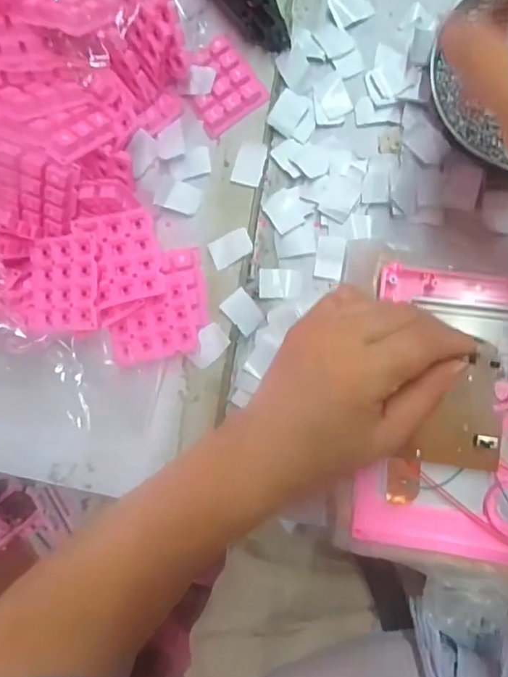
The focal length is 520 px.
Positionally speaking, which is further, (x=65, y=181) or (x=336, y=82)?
(x=336, y=82)

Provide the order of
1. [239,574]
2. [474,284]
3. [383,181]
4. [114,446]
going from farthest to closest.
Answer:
1. [239,574]
2. [114,446]
3. [383,181]
4. [474,284]

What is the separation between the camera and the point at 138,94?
35.5 cm

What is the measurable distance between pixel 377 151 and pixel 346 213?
48 mm

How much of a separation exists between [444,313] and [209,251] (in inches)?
6.36

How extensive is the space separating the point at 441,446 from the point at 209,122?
0.864 feet

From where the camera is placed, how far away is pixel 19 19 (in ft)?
1.051

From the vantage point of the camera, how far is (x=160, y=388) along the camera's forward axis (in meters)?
0.366

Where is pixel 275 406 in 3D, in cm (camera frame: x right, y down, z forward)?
(1.1, 3.3, 25.7)

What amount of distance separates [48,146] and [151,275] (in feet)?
0.305

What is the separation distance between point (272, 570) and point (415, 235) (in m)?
0.285

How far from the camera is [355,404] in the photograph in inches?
9.17

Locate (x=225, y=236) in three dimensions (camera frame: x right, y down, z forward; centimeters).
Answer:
(-1.8, -7.0, 35.8)

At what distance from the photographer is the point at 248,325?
14.19 inches

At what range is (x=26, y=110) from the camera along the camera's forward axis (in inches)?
12.46

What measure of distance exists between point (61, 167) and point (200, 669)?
15.39 inches

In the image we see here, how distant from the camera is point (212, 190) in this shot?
0.365 meters

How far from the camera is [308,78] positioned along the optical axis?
14.17 inches

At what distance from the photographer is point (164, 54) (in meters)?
0.337

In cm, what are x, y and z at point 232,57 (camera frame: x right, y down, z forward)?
(-1.4, -19.6, 36.0)

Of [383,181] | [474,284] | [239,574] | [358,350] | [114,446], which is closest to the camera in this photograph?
[358,350]

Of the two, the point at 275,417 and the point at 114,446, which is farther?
the point at 114,446

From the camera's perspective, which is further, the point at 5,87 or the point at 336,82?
the point at 336,82
